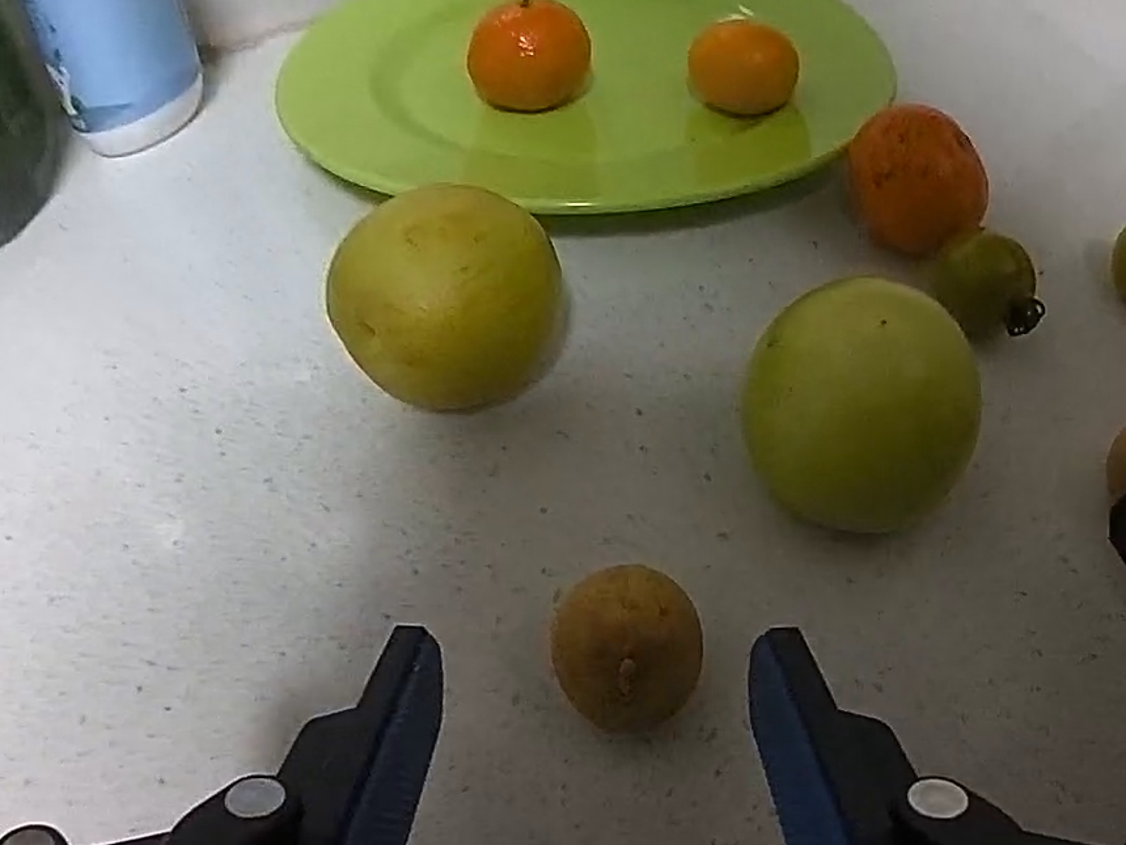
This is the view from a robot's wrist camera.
1. To approach the yellow-green fruit @ <447, 282> from the side facing the brown round fruit @ <629, 642>, do I come in from the right or left, in the camera view?
[a] right
[b] left
[a]
2. If a vertical crop line were drawn between the yellow-green fruit @ <447, 282> and the brown round fruit @ <629, 642>, which side, right or left, should you keep to retain the yellow-green fruit @ <447, 282>?
[a] left
[b] right
[a]
3. Which would be more likely to stick out past the edges of a small coaster if placed on it, the brown round fruit @ <629, 642> or the yellow-green fruit @ <447, 282>?
[a] the yellow-green fruit
[b] the brown round fruit
[a]
4. A case fits the yellow-green fruit @ <447, 282> snugly. Would there be room to spare if the brown round fruit @ <629, 642> were put in it instead?
[a] no
[b] yes
[b]
5. Which of the yellow-green fruit @ <447, 282> or the brown round fruit @ <629, 642> sits with a smaller gap to the image's lower border?
[a] the yellow-green fruit
[b] the brown round fruit
[b]
